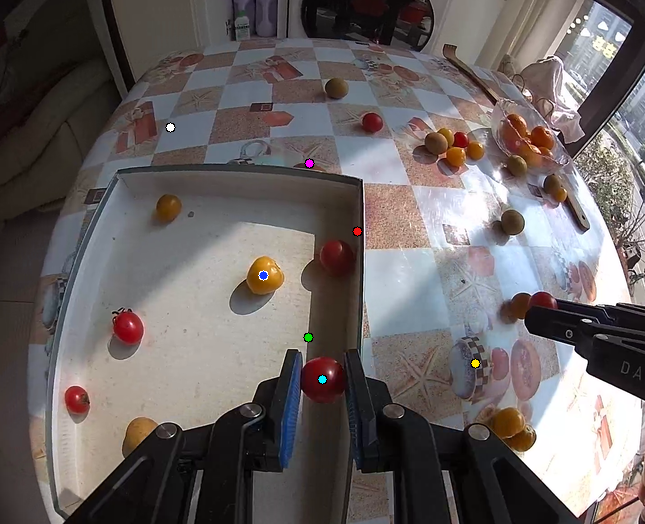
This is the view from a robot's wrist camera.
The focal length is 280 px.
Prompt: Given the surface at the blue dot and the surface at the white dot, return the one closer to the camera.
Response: surface at the blue dot

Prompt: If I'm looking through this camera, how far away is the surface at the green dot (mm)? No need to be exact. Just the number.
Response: 176

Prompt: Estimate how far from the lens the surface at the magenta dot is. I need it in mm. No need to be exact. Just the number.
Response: 246

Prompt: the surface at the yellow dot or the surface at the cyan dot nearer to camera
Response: surface at the cyan dot

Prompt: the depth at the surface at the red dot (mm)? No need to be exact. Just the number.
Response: 188

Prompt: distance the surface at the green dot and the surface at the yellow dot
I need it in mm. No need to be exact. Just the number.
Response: 129

